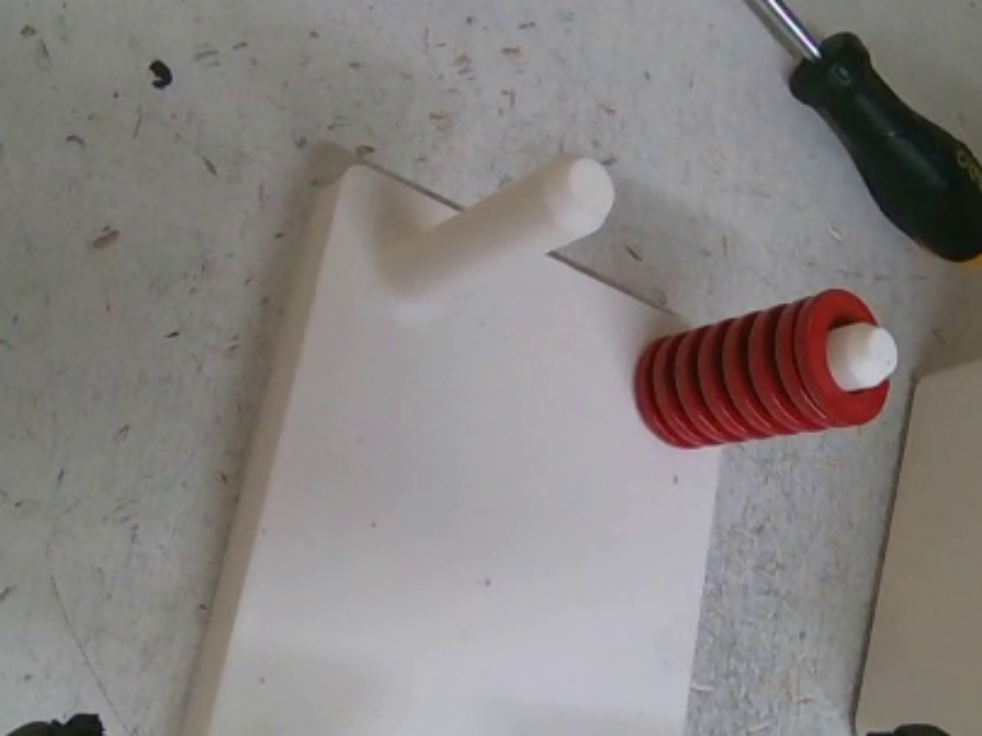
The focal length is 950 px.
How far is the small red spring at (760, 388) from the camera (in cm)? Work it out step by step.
Real size: about 2.8 cm
Edges: (745, 314), (770, 436)
Size in the image = sqrt((770 - 745)^2 + (436 - 314)^2) = 125 px
Distance = focal length * real size / size in the image = 950 * 2.8 / 125 = 21.3 cm
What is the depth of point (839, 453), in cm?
30.5
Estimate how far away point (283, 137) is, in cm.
20.5
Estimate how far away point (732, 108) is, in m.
0.291
